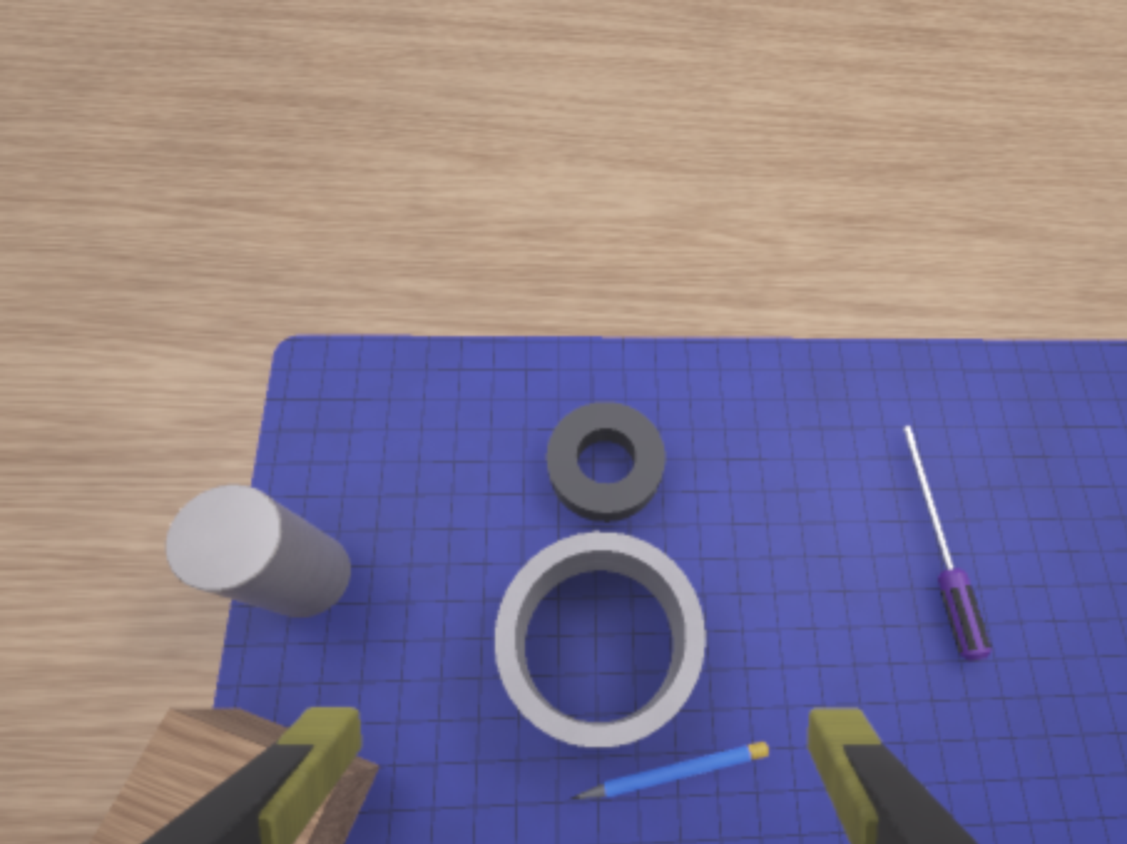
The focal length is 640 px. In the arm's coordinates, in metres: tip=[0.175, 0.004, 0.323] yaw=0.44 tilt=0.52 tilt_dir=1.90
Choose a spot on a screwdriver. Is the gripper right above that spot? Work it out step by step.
Screwdriver: at (954, 583)
Spot straight below the gripper: (587, 713)
Gap right in the picture ≈ 0.191 m
Gap up in the picture ≈ 0.065 m
Picture right, in the arm's axes = (cos(yaw), sin(yaw)) = (cos(0.44), sin(0.44)) = (0.905, 0.426)
Picture up, in the arm's axes = (-sin(yaw), cos(yaw)) = (-0.426, 0.905)
Move = gap right * picture right + gap up * picture up = 0.191 * (0.905, 0.426) + 0.065 * (-0.426, 0.905) = (0.145, 0.140) m
Goal = tip + move = (0.175, 0.004) + (0.145, 0.140) = (0.320, 0.144) m
Length of the move = sqrt(0.145^2 + 0.140^2) = 0.202 m
Lined up (within 0.02 m)? 0.202 >= 0.02, so no
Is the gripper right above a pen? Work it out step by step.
Pen: at (675, 770)
Spot straight below the gripper: (587, 713)
Gap right in the picture ≈ 0.042 m
Gap up in the picture ≈ -0.025 m
Picture right, in the arm's axes = (cos(yaw), sin(yaw)) = (cos(0.44), sin(0.44)) = (0.905, 0.426)
Picture up, in the arm's axes = (-sin(yaw), cos(yaw)) = (-0.426, 0.905)
Move = gap right * picture right + gap up * picture up = 0.042 * (0.905, 0.426) + (-0.025) * (-0.426, 0.905) = (0.049, -0.005) m
Goal = tip + move = (0.175, 0.004) + (0.049, -0.005) = (0.224, -0.001) m
Length of the move = sqrt(0.049^2 + (-0.005)^2) = 0.049 m
Lined up (within 0.02 m)? 0.049 >= 0.02, so no
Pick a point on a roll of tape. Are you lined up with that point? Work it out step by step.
Roll of tape: at (613, 561)
Spot straight below the gripper: (587, 713)
Gap right in the picture ≈ 0.010 m
Gap up in the picture ≈ 0.071 m
Picture right, in the arm's axes = (cos(yaw), sin(yaw)) = (cos(0.44), sin(0.44)) = (0.905, 0.426)
Picture up, in the arm's axes = (-sin(yaw), cos(yaw)) = (-0.426, 0.905)
Move = gap right * picture right + gap up * picture up = 0.010 * (0.905, 0.426) + 0.071 * (-0.426, 0.905) = (-0.021, 0.069) m
Goal = tip + move = (0.175, 0.004) + (-0.021, 0.069) = (0.154, 0.073) m
Length of the move = sqrt((-0.021)^2 + 0.069^2) = 0.072 m
Lined up (within 0.02 m)? 0.072 >= 0.02, so no
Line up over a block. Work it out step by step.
Block: at (197, 765)
Spot straight below the gripper: (587, 713)
Gap right in the picture ≈ -0.152 m
Gap up in the picture ≈ -0.020 m
Picture right, in the arm's axes = (cos(yaw), sin(yaw)) = (cos(0.44), sin(0.44)) = (0.905, 0.426)
Picture up, in the arm's axes = (-sin(yaw), cos(yaw)) = (-0.426, 0.905)
Move = gap right * picture right + gap up * picture up = -0.152 * (0.905, 0.426) + (-0.020) * (-0.426, 0.905) = (-0.129, -0.083) m
Goal = tip + move = (0.175, 0.004) + (-0.129, -0.083) = (0.046, -0.079) m
Length of the move = sqrt((-0.129)^2 + (-0.083)^2) = 0.153 m
Lined up before the move (within 0.02 m)? 0.153 >= 0.02, so no
